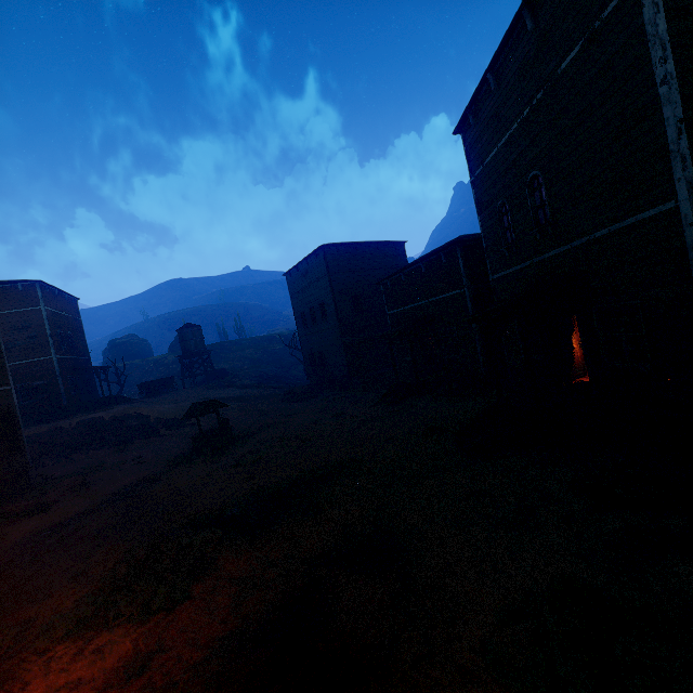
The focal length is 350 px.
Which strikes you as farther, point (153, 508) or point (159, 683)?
point (153, 508)

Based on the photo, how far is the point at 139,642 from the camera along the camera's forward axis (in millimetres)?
5375

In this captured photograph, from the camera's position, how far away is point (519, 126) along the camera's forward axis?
10.2 metres

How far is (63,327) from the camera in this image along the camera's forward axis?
30.3 metres

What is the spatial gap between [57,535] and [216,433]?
22.2 feet

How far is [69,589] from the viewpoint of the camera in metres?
7.27

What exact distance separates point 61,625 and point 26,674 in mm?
794

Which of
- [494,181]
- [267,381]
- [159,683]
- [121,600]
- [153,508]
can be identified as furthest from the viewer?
[267,381]

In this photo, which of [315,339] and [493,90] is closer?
[493,90]

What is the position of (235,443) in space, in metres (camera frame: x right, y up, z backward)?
(-5.43, -4.74, -16.94)

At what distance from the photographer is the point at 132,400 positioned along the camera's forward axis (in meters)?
33.2

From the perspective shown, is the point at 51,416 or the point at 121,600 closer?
the point at 121,600

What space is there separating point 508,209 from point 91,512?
56.7 feet

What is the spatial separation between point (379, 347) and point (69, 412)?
84.5 feet

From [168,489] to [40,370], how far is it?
23406 mm

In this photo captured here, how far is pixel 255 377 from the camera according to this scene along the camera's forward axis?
4059cm

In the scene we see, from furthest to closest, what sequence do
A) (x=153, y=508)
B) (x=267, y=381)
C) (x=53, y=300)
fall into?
(x=267, y=381), (x=53, y=300), (x=153, y=508)

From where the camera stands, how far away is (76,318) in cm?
3369

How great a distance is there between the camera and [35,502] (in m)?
13.1

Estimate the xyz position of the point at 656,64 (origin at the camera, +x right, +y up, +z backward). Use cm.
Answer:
(540, 491, -604)

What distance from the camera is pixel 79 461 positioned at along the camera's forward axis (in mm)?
20844

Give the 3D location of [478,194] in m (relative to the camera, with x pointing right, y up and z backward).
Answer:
(5.16, 5.97, -13.60)

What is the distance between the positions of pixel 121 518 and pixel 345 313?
62.5 feet
